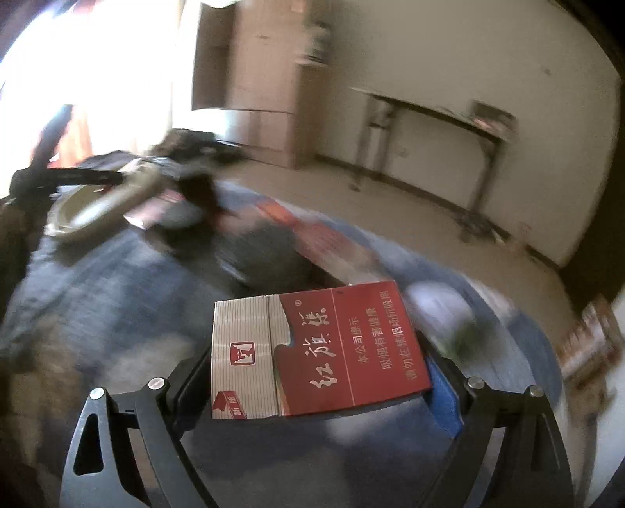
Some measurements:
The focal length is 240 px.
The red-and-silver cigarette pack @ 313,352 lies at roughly 3 in from the camera.
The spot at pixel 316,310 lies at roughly 4 in from the camera.
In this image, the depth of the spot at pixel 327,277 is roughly 9 in.
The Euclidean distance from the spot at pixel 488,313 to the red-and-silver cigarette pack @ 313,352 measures 10 in.
